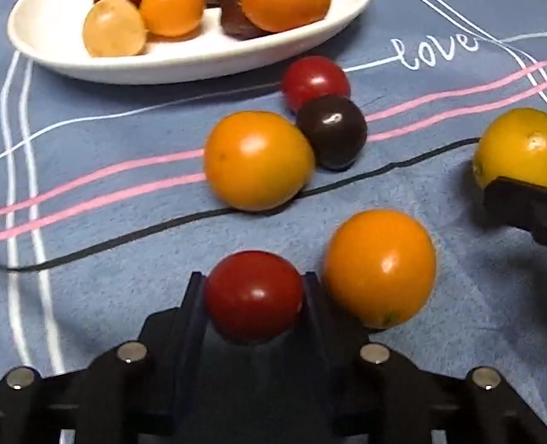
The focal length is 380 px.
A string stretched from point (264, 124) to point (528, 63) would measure 20.5 cm.
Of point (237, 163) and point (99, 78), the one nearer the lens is point (237, 163).
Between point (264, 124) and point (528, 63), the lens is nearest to point (264, 124).
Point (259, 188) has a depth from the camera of 13.0 cm.
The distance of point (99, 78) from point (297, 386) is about 15.8 cm.
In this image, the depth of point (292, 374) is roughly 11.7 cm.
